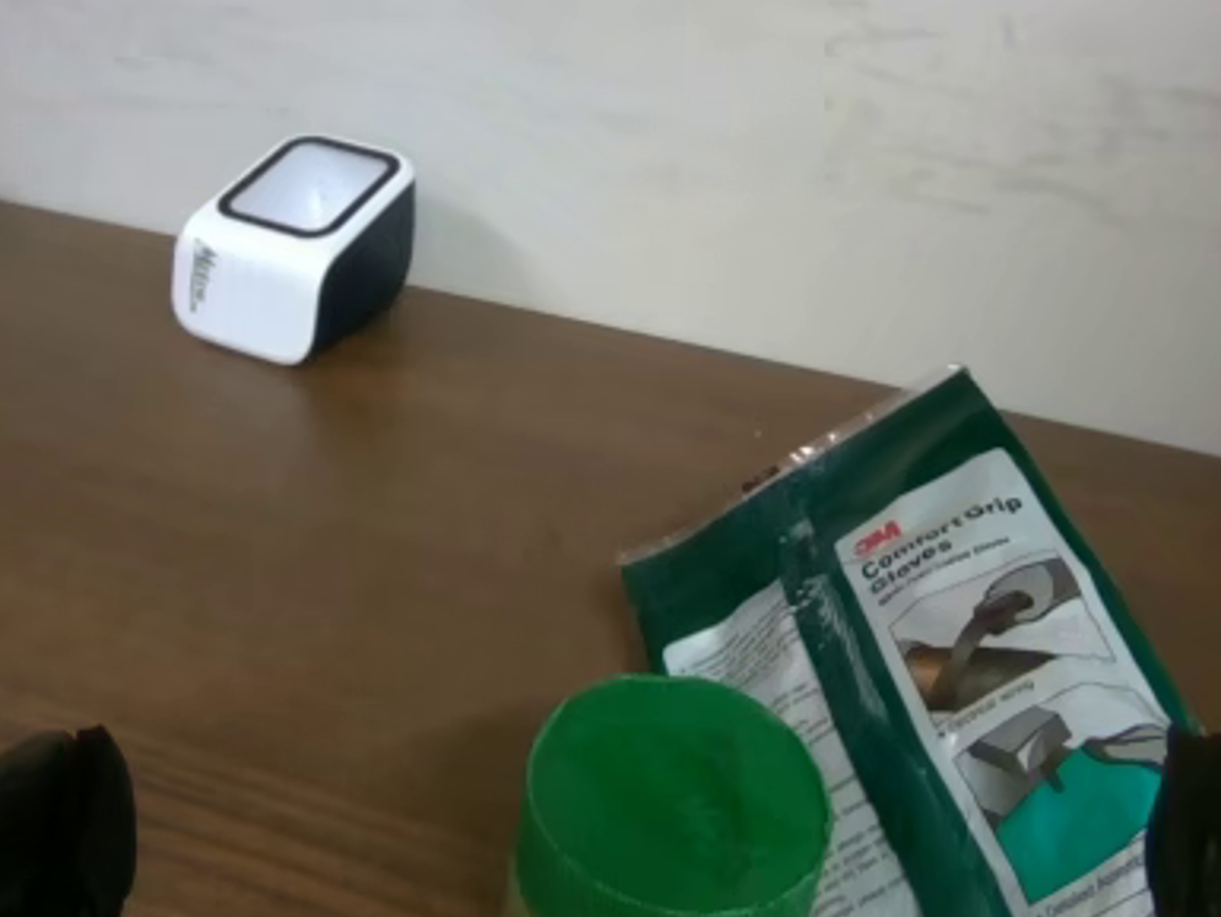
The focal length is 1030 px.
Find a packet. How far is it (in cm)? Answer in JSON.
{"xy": [892, 598], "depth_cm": 29.4}
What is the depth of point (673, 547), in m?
0.38
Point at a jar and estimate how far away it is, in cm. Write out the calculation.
Position in the image: (673, 832)
Edge pixels: (521, 830), (821, 855)
Span in the image = sqrt((821 - 521)^2 + (855 - 830)^2) = 301 px
True span: about 6.0 cm
Distance from the camera = focal length * true span / span in the image = 1030 * 6.0 / 301 = 20.5 cm
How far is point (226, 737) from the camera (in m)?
0.32
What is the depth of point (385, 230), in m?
0.56
